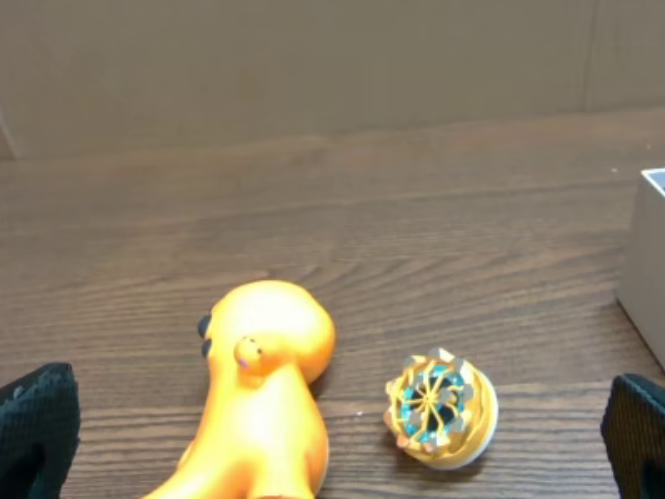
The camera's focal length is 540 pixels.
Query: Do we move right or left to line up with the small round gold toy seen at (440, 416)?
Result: Right, as far as I can tell.
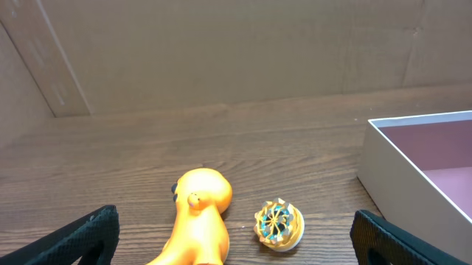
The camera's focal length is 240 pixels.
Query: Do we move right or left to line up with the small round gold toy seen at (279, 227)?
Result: Right, as far as I can tell.
